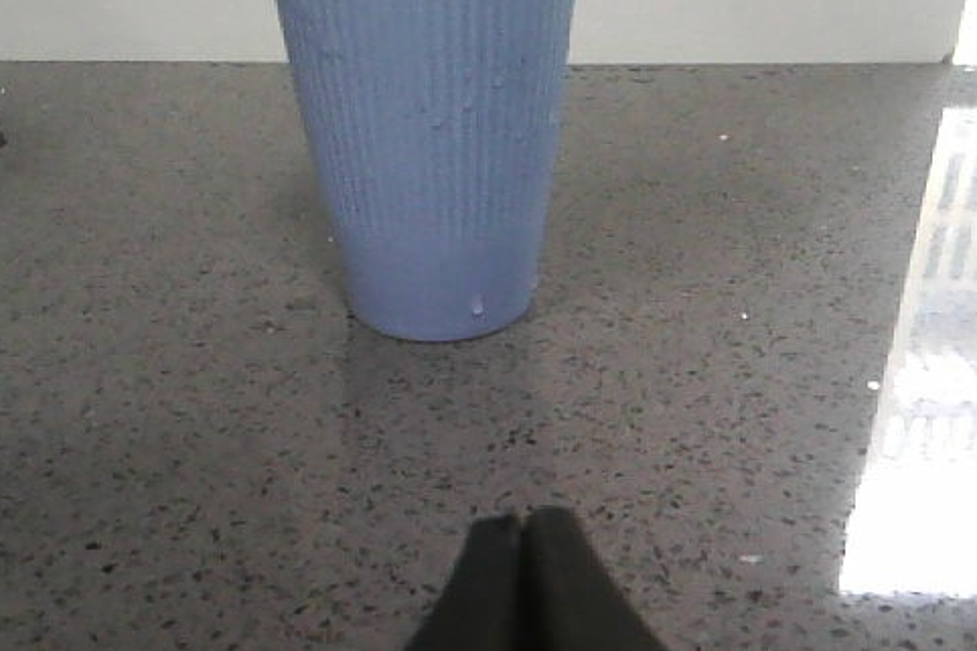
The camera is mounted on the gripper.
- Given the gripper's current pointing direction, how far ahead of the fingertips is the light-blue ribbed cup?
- 14.3 cm
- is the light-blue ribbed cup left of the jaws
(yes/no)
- yes
